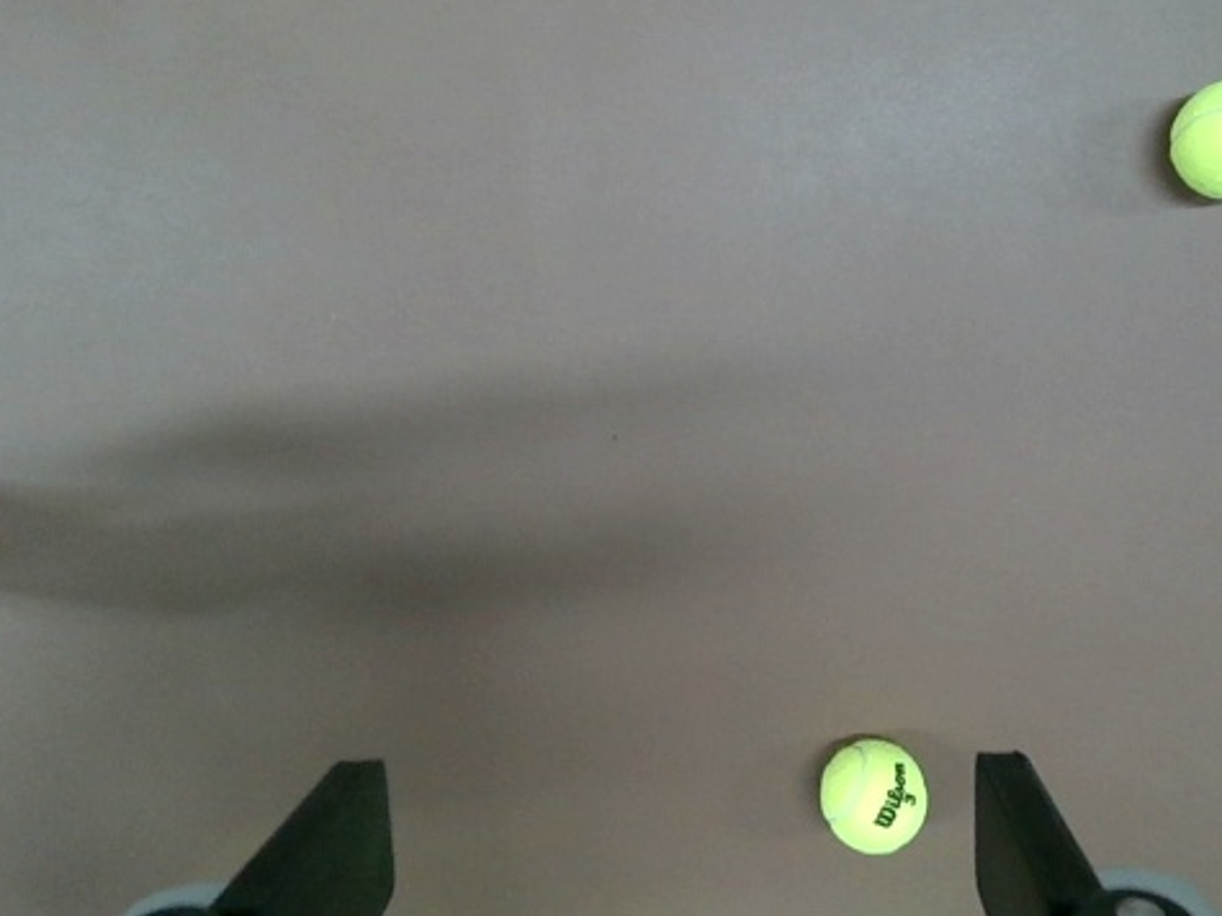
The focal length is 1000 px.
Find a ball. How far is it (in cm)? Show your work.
Pixel: (873, 793)
Opposite edges: (873, 739), (873, 855)
Size in the image = 855 - 739 = 116 px
Actual size: about 7.0 cm
Distance from the camera = focal length * actual size / size in the image = 1000 * 7.0 / 116 = 60.3 cm
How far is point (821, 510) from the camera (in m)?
0.640
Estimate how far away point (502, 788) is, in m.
0.679
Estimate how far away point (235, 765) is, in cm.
67.9
